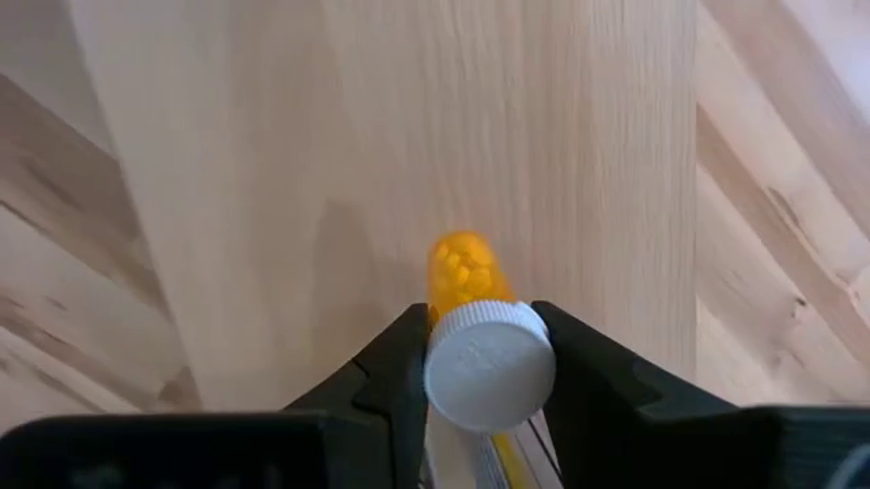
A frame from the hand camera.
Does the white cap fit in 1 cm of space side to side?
No.
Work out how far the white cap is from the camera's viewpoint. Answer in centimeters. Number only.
8.2
